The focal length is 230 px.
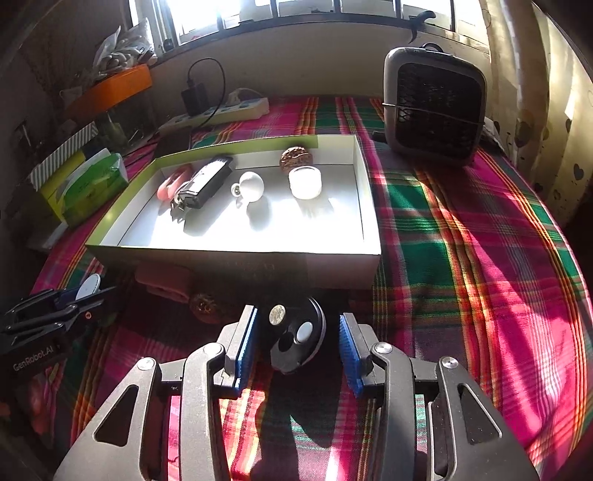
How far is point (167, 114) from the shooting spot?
1.633 feet

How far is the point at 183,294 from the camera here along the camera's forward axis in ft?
0.421

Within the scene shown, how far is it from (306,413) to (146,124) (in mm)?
716

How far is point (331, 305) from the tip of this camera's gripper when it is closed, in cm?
2.0

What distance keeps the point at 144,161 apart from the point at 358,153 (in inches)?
15.02

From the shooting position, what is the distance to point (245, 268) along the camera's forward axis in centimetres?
12.4

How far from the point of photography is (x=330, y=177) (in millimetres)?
210

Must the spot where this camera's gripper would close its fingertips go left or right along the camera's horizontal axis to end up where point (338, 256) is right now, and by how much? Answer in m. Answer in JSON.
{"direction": "right", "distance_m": 0.020}

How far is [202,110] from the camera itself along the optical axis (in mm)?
395

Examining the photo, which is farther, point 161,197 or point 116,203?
point 161,197

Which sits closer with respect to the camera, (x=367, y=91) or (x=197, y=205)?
(x=197, y=205)

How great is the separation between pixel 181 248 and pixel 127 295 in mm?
88

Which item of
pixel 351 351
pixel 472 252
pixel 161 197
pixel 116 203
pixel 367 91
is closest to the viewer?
pixel 351 351

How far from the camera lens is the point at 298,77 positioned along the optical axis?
16.65 inches

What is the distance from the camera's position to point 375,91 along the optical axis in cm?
41.6

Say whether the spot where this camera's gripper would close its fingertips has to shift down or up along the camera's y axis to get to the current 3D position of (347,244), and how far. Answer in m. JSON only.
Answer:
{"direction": "up", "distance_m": 0.039}

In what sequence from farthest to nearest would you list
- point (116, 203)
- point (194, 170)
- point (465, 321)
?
point (194, 170), point (116, 203), point (465, 321)

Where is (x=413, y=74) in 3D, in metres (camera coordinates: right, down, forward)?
(0.117, -0.172, 0.153)

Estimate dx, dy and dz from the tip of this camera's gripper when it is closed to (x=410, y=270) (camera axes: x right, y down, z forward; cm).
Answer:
(7.5, -2.1, 0.8)

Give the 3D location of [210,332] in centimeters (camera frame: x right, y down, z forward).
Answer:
(-5.2, 5.2, 12.7)

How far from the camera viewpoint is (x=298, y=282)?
129 millimetres

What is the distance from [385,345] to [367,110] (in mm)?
422

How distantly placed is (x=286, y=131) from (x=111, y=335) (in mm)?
329

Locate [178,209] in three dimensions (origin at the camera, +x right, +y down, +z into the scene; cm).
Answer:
(-11.9, -3.9, 20.9)

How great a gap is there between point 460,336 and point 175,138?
0.483 meters

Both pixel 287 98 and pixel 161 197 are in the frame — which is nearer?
pixel 161 197

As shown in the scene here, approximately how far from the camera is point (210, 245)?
0.564 ft
